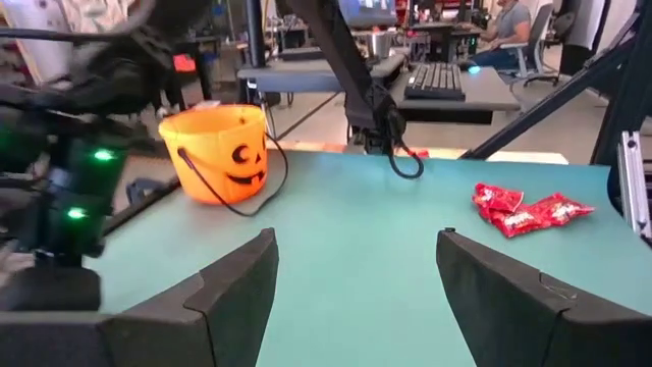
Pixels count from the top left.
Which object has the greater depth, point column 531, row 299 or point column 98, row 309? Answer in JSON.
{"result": "point column 98, row 309"}

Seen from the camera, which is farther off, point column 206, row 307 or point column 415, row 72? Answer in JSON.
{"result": "point column 415, row 72"}

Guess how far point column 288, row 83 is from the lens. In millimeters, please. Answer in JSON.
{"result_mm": 987}

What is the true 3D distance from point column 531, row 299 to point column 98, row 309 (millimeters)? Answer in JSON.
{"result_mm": 326}

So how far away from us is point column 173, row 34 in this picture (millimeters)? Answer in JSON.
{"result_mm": 305}

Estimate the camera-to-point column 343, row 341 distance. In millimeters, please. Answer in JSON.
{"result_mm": 312}

